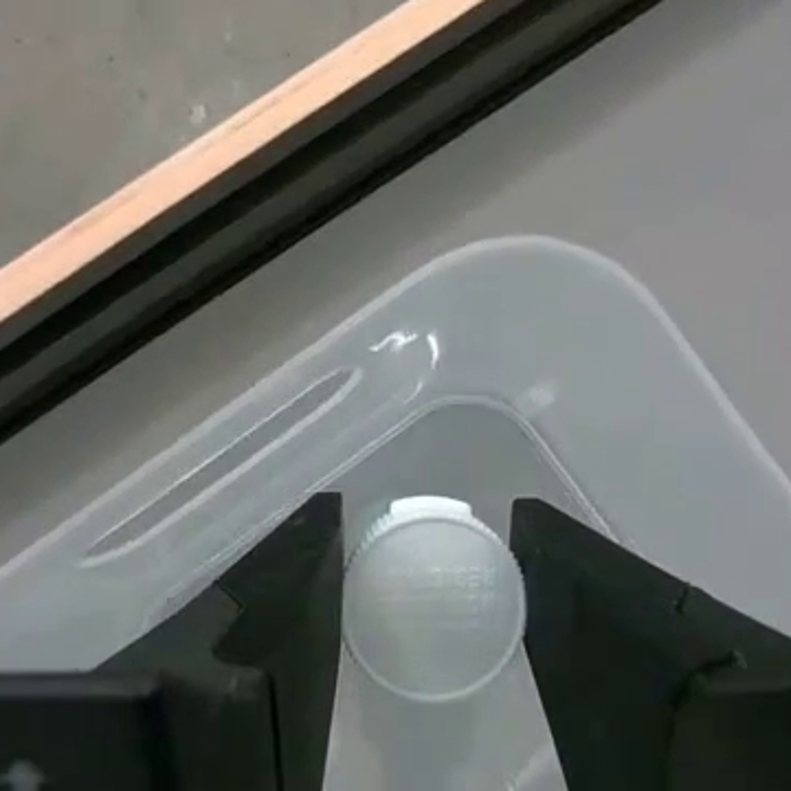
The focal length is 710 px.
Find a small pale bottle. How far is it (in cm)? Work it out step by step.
Location: (425, 611)
Opposite edges: (435, 497), (435, 699)
Apparent span = 699 - 497 = 202 px
Actual span ≈ 2.8 cm
Depth = focal length * actual span / apparent span = 710 * 2.8 / 202 = 9.8 cm
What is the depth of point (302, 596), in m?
0.073
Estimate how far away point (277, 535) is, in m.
0.091
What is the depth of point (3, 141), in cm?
87.9
